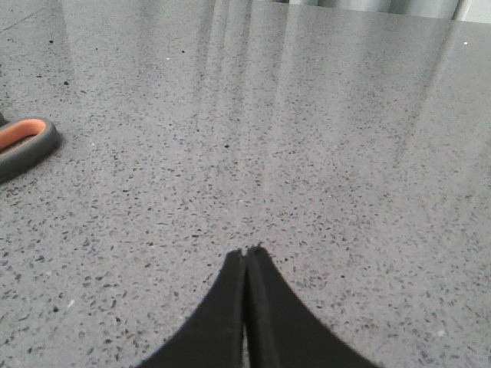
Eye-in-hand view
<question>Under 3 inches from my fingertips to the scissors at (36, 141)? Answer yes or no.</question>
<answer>No</answer>
